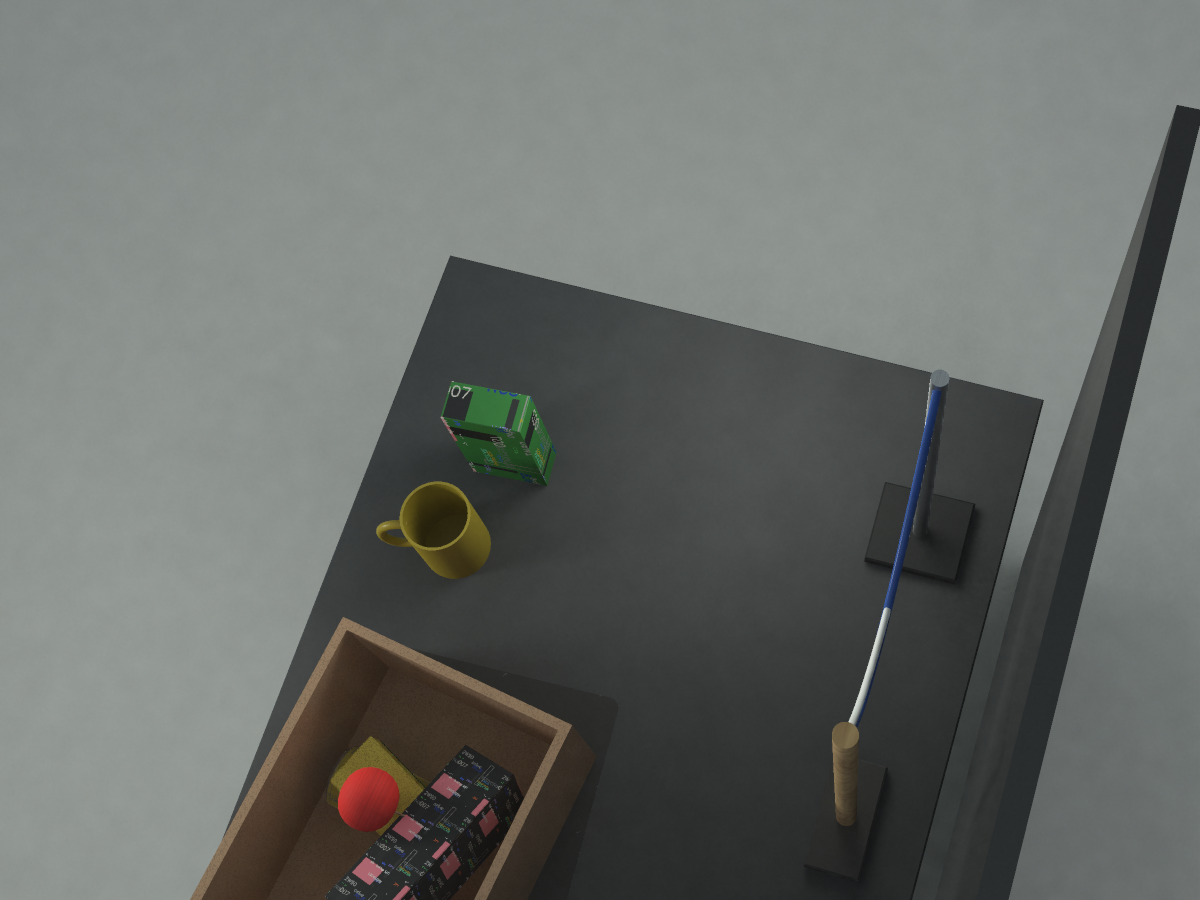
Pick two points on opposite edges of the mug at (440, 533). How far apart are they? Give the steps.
Physical span ≈ 11.4 cm
Opposite edges: (405, 499), (477, 569)
Apparent span = sqrt((477 - 405)^2 + (569 - 499)^2) = 100 px
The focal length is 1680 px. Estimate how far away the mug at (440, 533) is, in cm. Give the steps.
Distance from the camera = focal length * physical span / apparent span = 1680 * 11.4 / 100 = 191.5 cm
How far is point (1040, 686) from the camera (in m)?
1.142
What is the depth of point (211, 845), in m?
2.434
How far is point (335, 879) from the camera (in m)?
1.758
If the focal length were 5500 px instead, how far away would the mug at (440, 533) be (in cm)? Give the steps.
Distance from the camera = focal length * physical span / apparent span = 5500 * 11.4 / 100 = 627.0 cm
